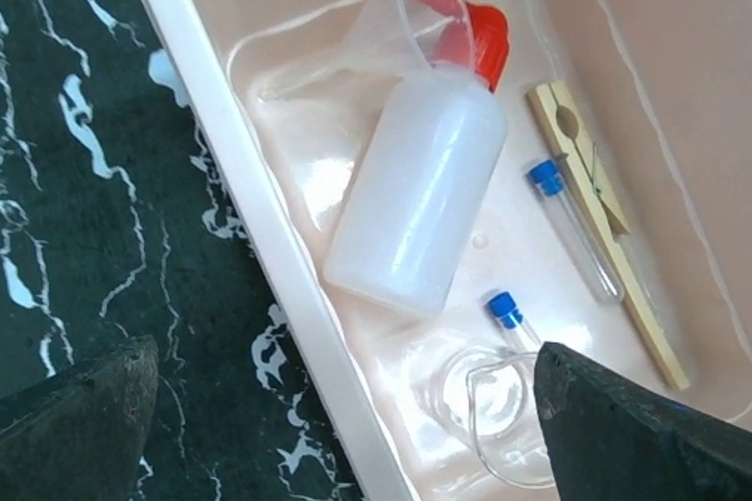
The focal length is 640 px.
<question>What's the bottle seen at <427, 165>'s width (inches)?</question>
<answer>It's about 2.2 inches across.</answer>
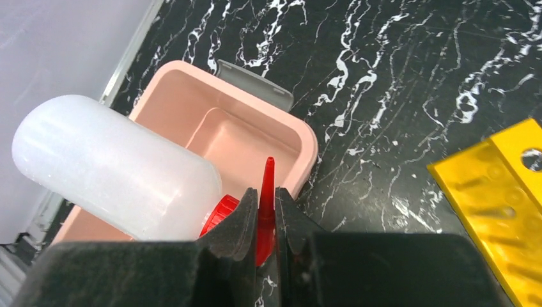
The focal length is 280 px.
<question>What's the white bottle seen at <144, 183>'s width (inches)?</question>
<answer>It's about 2.0 inches across.</answer>
